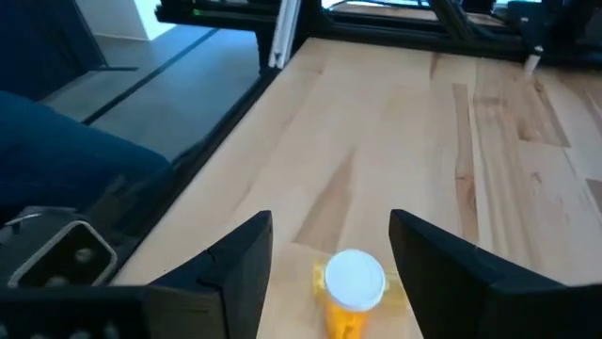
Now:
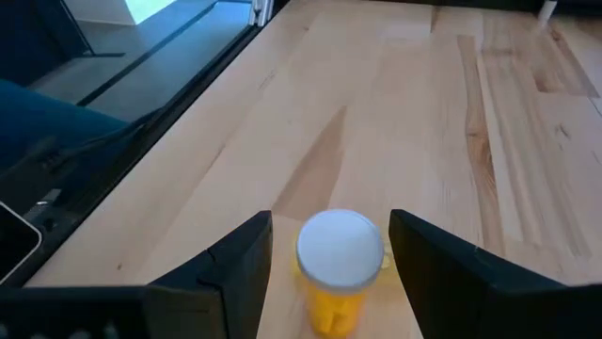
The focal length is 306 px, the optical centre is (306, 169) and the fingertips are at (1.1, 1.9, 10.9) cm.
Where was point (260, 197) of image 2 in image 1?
[283, 227]
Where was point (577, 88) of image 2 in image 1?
[552, 138]
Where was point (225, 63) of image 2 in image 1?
[250, 102]
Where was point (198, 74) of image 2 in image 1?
[227, 114]
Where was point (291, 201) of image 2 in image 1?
[309, 234]
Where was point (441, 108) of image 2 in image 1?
[435, 153]
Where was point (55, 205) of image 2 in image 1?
[118, 230]
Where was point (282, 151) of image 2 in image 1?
[301, 187]
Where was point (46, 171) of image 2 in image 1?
[117, 204]
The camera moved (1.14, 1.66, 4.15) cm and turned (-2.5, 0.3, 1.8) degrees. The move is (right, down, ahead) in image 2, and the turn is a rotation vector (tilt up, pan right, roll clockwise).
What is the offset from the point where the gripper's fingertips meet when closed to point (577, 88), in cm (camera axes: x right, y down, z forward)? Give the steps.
In image 1: (552, 138)
Lens distortion: small
Corrected for the turn = (552, 138) rotated by (2.5, -0.3, -1.8) degrees = (550, 117)
Shift in y = 117 - 88 = 29 px
Pixels from centre = 117 - 169 = -52 px
Depth = (focal length × move down - pixels from centre × move ahead) / shift = (306 × 1.66 - (-52) × 4.15) / 29 = (507.96 - (-215.8)) / 29 = 723.76 / 29 = 25.0 cm
Right of the camera ≈ 22.4 cm
Down from the camera ≈ -6.7 cm
Offset = (right, down, depth) - fingertips = (22.4, -6.7, 25.0) - (1.1, 1.9, 10.9) = (21.3, -8.6, 14.1) cm
Between the fingers? no
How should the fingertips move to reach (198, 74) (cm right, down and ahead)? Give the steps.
In image 1: (227, 114)
Lens distortion: small
Corrected for the turn = (227, 114) rotated by (2.5, -0.3, -1.8) degrees = (223, 103)
Shift in y = 103 - 74 = 29 px
Pixels from centre = 103 - 169 = -66 px
Depth = (focal length × move down - pixels from centre × move ahead) / shift = (306 × 1.66 - (-66) × 4.15) / 29 = (507.96 - (-273.9)) / 29 = 781.86 / 29 = 27.0 cm
Right of the camera ≈ -9.7 cm
Down from the camera ≈ -8.4 cm
Offset = (right, down, depth) - fingertips = (-9.7, -8.4, 27.0) - (1.1, 1.9, 10.9) = (-10.8, -10.3, 16.1) cm
Between the fingers? no
